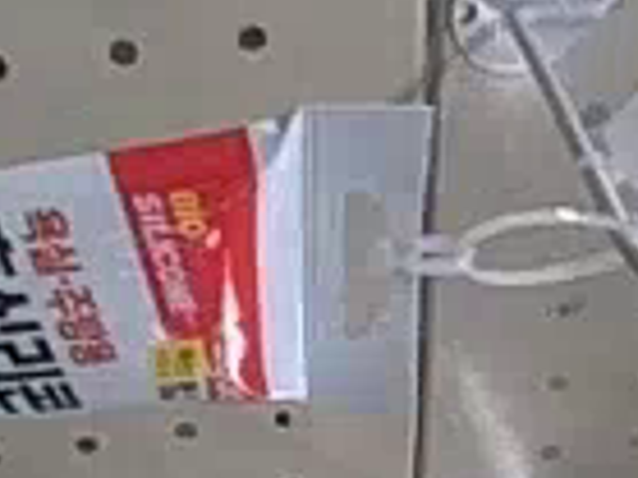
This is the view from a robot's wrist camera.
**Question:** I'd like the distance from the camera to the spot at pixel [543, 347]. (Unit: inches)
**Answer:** approx. 11.4 in

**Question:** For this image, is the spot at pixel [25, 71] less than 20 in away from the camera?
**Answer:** yes

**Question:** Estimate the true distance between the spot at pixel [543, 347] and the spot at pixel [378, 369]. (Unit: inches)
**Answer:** approx. 5.3 in

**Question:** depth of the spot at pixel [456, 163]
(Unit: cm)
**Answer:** approx. 25.1 cm

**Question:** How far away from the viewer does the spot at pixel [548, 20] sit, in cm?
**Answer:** approx. 23.3 cm

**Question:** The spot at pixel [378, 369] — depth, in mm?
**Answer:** approx. 167 mm

